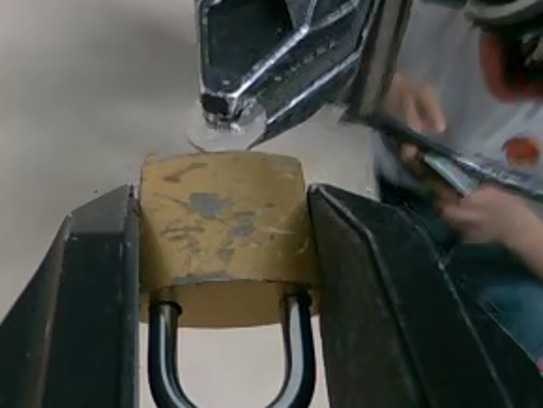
Q1. How much distance separates the camera from point [117, 130]?
(A) 2.3 inches
(B) 3.9 inches
(C) 11.0 inches
(D) 6.5 inches
A1. (C) 11.0 inches

Q2. Based on this photo, what's the distance between point [38, 304] and point [64, 186]?
(A) 3.6 inches
(B) 6.9 inches
A2. (B) 6.9 inches

Q3. Straight-line distance, point [117, 130] to point [38, 176]?
(A) 3.7 inches
(B) 2.0 inches
(C) 6.9 inches
(D) 12.7 inches
A3. (B) 2.0 inches

Q4. what is distance of point [45, 184] to the camera
(A) 9.3 inches
(B) 13.9 inches
(C) 6.2 inches
A4. (A) 9.3 inches

